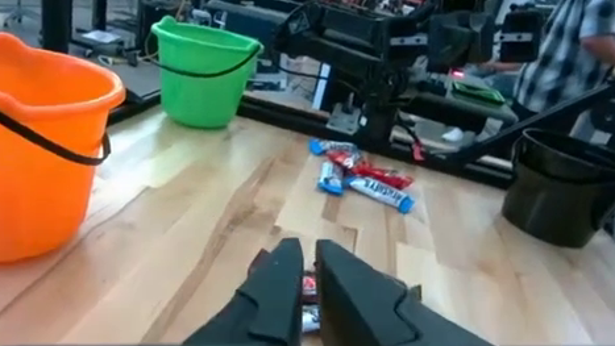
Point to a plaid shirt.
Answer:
(584,15)

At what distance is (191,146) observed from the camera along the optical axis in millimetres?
571

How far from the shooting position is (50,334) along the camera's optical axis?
0.254 m

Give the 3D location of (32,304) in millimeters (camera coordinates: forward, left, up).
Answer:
(269, 186, -89)

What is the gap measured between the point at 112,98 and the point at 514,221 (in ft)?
1.802

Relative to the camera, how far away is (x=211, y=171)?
515mm

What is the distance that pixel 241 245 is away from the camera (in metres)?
0.391

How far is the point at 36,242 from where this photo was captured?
297mm

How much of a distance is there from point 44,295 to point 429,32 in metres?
0.508

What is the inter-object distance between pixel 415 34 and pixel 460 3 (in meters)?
0.065

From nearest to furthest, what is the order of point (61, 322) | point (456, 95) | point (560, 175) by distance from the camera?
1. point (61, 322)
2. point (560, 175)
3. point (456, 95)

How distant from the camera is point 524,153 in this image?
0.599m

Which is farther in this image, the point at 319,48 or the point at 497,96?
the point at 497,96

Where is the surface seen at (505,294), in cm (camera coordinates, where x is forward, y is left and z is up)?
(43.5, -19.5, -12.0)

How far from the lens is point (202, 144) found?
1.938 feet

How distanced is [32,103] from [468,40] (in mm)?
462

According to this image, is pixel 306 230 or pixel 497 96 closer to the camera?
pixel 306 230

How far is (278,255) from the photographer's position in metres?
0.094
